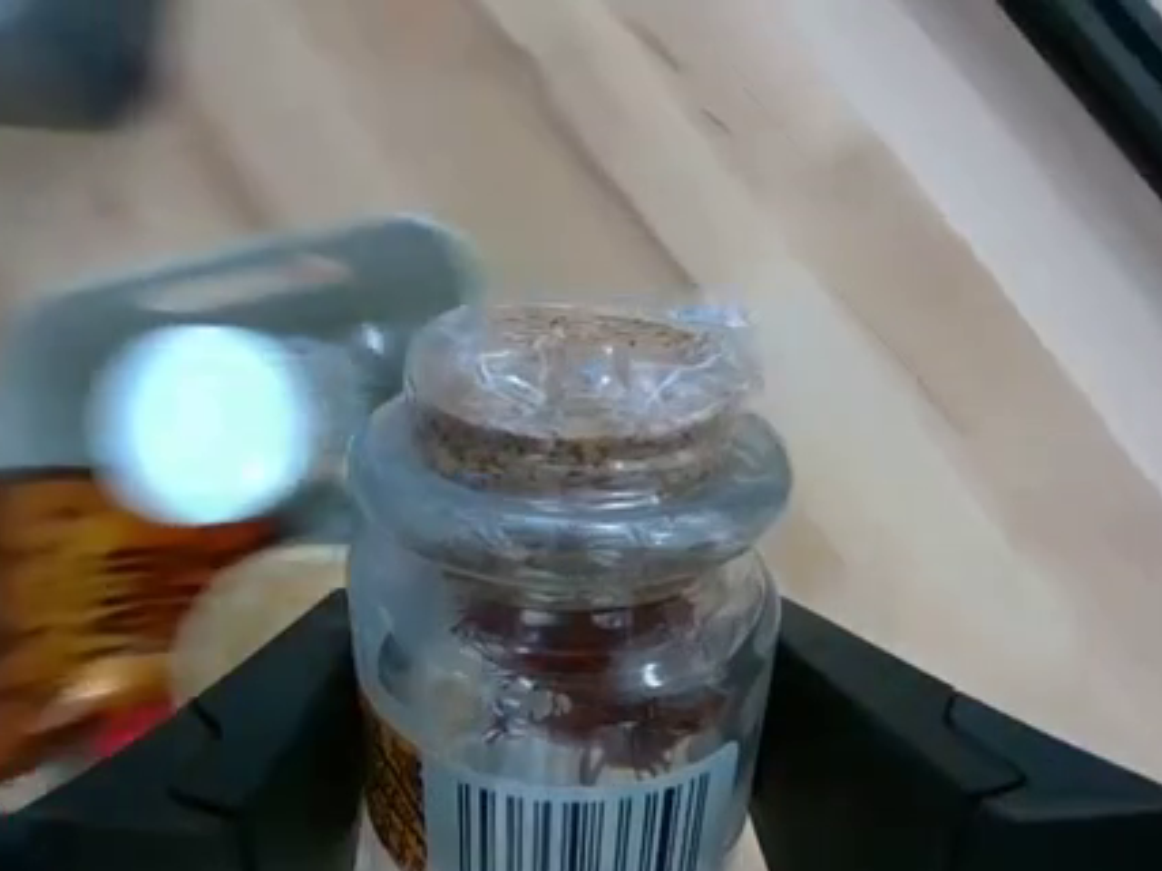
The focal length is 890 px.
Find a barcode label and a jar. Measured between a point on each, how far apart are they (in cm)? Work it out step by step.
Barcode label: pixel (586, 858), depth ≈ 7.6 cm
Jar: pixel (570, 466), depth ≈ 7.0 cm
Offset in the image plane ≈ 3.3 cm
Depth offset = 7.6 - 7.0 = 0.6 cm
Straight-line distance = sqrt(offset in the image plane^2 + depth offset^2) = sqrt(3.3^2 + 0.6^2) = 3.4 cm
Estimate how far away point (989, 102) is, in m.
0.273
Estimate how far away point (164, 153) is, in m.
0.318
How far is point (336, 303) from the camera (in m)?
0.275
